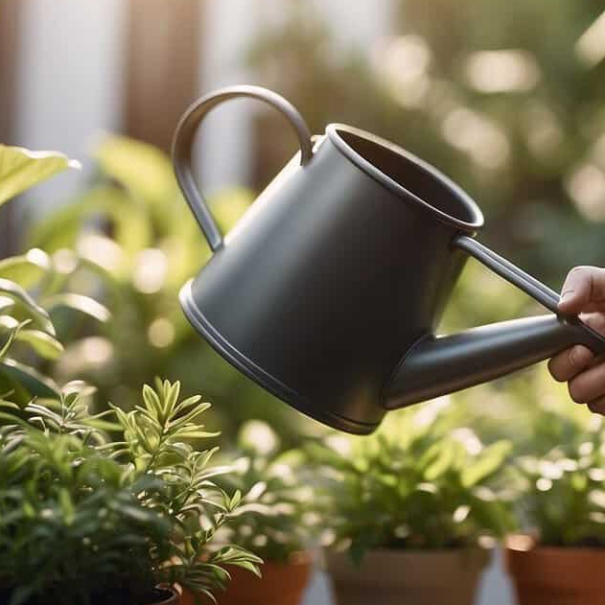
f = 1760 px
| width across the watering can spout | 0.03 m. |
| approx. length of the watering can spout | 0.13 m. |
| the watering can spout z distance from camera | 1.09 m. |
